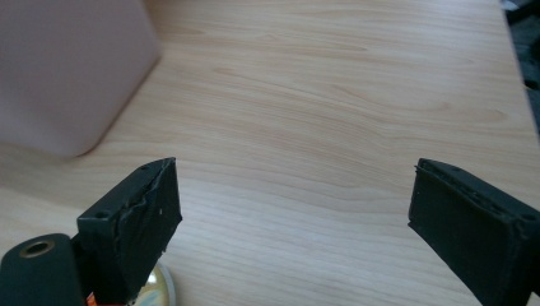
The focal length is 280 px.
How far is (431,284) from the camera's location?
16.7cm

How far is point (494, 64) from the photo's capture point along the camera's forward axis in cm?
25.8

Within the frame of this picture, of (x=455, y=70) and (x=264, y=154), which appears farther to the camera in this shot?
(x=455, y=70)

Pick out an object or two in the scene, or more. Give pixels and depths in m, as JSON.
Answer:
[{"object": "box", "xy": [63, 70], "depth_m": 0.190}]

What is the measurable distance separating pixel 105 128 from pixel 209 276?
0.515ft

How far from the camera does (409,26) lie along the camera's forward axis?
29.5cm

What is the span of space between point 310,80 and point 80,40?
0.185 m

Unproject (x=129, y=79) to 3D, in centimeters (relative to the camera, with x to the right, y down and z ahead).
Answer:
(-12.8, -6.6, 25.1)

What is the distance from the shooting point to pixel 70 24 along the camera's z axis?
186 mm

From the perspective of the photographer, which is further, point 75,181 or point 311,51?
point 311,51

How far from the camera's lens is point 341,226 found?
0.616ft

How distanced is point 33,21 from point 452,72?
1.065 feet

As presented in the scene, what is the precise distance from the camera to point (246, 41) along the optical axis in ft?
0.969

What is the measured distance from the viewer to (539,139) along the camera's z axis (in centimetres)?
21.4

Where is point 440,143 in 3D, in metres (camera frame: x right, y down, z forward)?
(0.134, -0.007, 0.217)

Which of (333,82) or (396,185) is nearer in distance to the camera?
(396,185)

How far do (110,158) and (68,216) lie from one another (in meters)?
0.051

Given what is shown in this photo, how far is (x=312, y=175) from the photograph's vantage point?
0.684 ft
